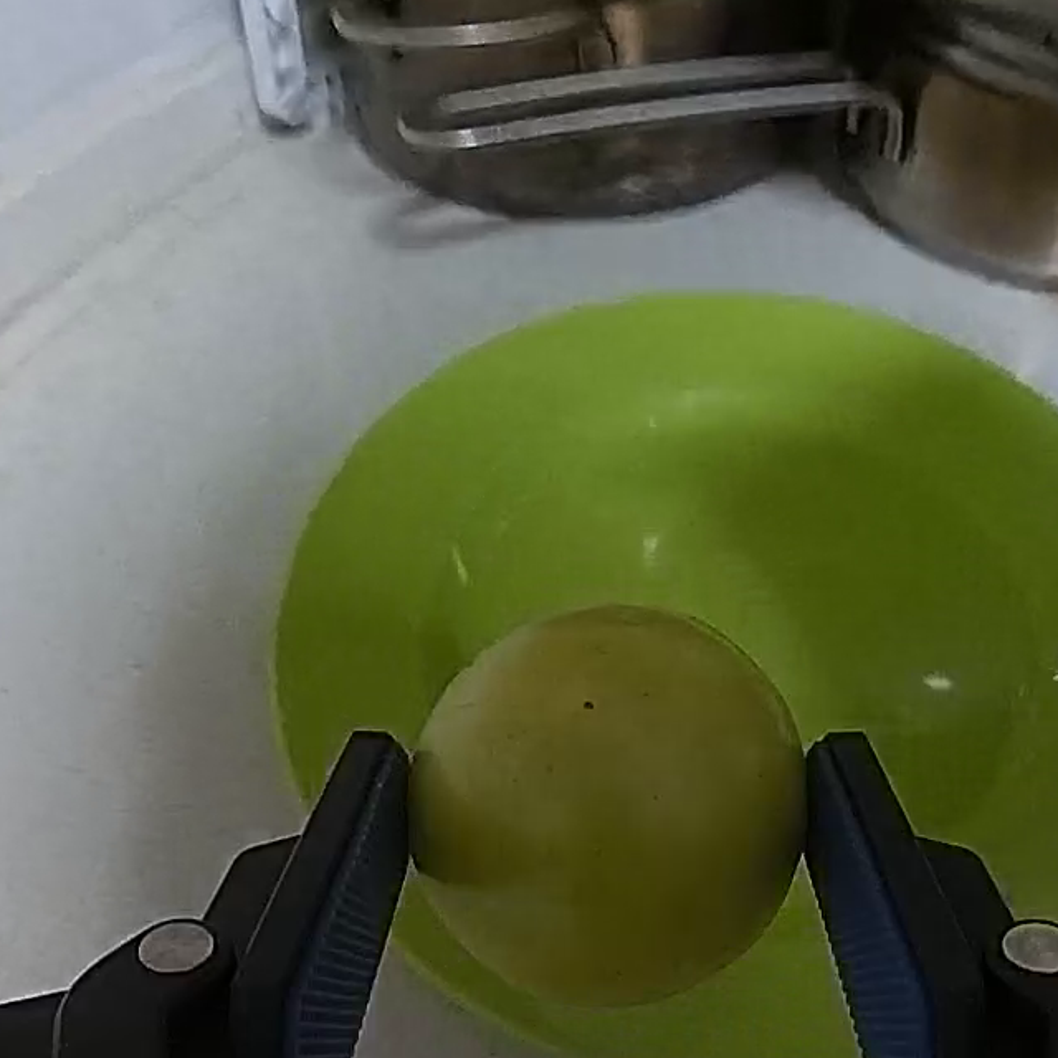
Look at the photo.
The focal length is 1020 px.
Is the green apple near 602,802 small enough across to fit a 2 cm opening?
No.
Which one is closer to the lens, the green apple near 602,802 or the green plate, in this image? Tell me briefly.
Closer: the green apple
